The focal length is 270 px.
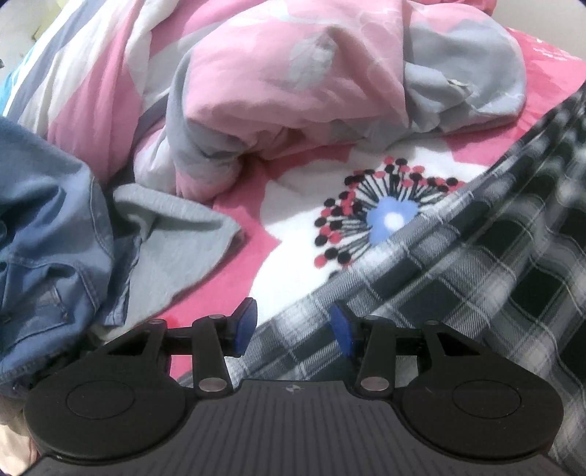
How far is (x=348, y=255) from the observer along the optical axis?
0.196m

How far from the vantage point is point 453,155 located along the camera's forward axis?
0.203 metres

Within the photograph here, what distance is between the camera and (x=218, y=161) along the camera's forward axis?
0.243m

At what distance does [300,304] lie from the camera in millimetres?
186

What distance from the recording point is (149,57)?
0.238m

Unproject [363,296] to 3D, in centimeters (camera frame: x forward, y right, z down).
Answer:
(16.6, 4.3, 3.4)

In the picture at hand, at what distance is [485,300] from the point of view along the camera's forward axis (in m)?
0.127

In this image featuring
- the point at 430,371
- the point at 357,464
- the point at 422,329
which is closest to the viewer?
the point at 357,464

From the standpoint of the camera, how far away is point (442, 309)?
13.7 centimetres

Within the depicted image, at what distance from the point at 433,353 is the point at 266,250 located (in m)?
0.179

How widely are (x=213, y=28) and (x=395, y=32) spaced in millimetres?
222

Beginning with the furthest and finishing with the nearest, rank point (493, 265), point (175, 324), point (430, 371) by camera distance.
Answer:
point (175, 324), point (493, 265), point (430, 371)

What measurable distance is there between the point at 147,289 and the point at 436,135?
33.4 centimetres

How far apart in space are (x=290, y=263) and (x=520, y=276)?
6.59 inches

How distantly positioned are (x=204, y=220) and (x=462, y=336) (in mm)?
237

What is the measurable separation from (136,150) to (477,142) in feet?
1.281

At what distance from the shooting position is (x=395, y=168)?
0.222 metres

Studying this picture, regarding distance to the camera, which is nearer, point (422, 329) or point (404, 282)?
point (422, 329)

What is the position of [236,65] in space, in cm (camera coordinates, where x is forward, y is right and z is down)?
(15.0, -3.9, -11.6)

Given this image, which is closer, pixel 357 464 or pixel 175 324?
pixel 357 464

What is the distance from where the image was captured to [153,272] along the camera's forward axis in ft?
0.905

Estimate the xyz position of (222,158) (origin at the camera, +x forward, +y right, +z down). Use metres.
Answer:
(0.243, -0.068, -0.079)

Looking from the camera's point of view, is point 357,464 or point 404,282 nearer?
point 357,464
